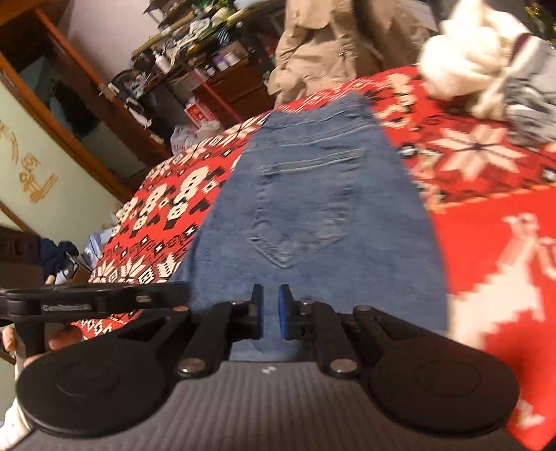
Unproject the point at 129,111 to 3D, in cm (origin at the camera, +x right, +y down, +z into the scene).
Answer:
(-109.7, -91.9, 167.0)

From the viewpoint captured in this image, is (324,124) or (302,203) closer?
(302,203)

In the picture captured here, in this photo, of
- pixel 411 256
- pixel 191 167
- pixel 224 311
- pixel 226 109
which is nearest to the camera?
pixel 224 311

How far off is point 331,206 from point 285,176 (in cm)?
8.0

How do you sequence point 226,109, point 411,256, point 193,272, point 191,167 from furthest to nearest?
point 226,109 > point 191,167 > point 193,272 > point 411,256

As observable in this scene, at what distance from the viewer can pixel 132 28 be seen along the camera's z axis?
146.3cm

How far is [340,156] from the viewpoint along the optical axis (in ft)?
0.84

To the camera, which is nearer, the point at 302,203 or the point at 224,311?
the point at 224,311

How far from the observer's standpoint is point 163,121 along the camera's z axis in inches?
80.27

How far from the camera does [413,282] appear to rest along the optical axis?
15.1cm

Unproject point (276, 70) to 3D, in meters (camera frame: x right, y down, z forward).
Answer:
(0.032, -0.620, 0.881)

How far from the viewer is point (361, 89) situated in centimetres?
36.6

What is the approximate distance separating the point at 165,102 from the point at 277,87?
6.215 ft

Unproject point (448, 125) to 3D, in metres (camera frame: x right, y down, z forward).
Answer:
(0.201, -0.115, 0.220)

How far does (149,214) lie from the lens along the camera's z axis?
49.5 centimetres

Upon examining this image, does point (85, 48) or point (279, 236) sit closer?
point (279, 236)

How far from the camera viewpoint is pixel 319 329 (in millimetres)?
79

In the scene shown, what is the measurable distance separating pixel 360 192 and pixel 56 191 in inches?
74.60

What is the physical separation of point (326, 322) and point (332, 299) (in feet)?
0.32

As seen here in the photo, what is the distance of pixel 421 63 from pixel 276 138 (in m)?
0.22

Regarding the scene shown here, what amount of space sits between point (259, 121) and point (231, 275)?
0.35 m

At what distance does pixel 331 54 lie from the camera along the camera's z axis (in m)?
0.61

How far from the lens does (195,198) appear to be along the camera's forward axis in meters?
0.42
